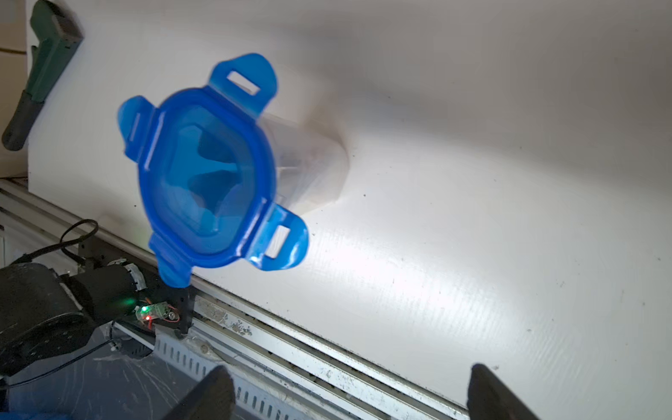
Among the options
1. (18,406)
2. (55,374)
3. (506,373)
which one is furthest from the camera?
(18,406)

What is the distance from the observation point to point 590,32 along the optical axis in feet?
0.675

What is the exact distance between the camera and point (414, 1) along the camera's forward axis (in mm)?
243

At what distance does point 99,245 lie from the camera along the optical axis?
39.5 cm

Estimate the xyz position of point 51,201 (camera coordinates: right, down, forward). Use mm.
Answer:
(-408, -10, 426)

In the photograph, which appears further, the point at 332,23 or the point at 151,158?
the point at 332,23

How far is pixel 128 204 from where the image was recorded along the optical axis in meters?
0.376

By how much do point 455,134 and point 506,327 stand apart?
6.39 inches

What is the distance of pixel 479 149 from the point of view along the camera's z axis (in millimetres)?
237

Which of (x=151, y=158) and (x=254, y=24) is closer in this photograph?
(x=151, y=158)

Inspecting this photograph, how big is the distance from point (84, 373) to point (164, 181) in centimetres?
47.7

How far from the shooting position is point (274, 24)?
0.285 meters

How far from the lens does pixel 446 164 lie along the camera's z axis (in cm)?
24.6

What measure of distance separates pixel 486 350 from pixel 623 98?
21.2 cm

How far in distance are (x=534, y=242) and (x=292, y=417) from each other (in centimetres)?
30.4

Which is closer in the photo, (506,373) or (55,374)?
(506,373)

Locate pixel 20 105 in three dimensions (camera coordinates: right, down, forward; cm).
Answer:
(-42.6, -13.1, 40.6)

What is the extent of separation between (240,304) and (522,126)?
324mm

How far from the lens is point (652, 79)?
0.197 m

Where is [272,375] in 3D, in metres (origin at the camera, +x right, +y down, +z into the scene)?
(-0.072, 0.178, 0.326)

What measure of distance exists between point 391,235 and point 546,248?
4.94 inches

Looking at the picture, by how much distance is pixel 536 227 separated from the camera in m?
0.228

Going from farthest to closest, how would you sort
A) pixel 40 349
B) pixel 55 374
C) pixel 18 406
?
pixel 18 406, pixel 55 374, pixel 40 349
